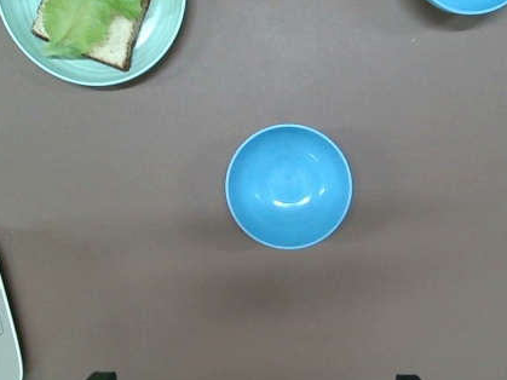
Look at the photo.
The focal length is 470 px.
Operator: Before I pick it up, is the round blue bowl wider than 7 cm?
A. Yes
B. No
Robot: A. Yes
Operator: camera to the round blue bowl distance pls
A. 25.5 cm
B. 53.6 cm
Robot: B. 53.6 cm
